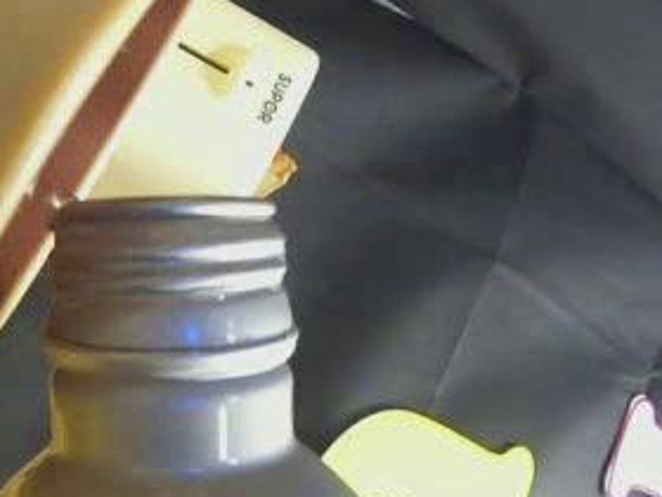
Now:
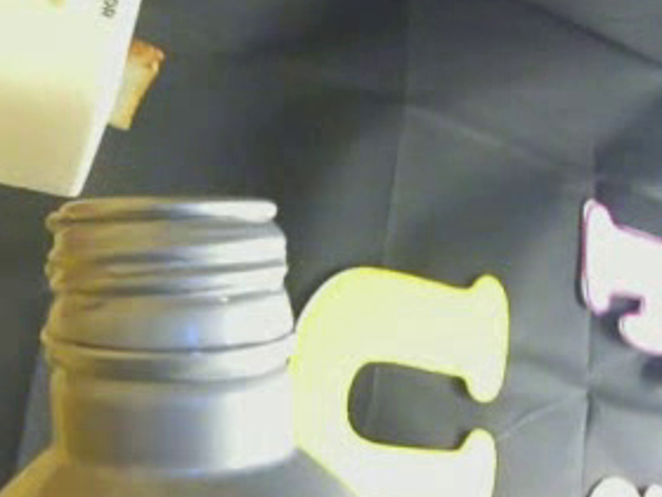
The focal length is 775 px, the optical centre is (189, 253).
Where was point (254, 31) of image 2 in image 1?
[372, 154]
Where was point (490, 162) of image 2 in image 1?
[557, 336]
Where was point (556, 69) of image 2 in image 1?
[645, 258]
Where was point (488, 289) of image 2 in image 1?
[518, 459]
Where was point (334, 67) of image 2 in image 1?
[440, 207]
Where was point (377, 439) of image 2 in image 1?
out of view
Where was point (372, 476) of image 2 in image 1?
out of view
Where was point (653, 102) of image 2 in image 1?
out of view
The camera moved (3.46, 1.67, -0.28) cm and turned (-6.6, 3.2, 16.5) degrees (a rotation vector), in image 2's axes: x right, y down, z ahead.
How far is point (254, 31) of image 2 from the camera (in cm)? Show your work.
In image 1: (372, 154)
Lens distortion: too large to triangulate
Depth by eye ≈ 94.2 cm
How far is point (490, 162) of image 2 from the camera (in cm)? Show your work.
In image 1: (557, 336)
Lens distortion: too large to triangulate
Depth by eye ≈ 101.5 cm
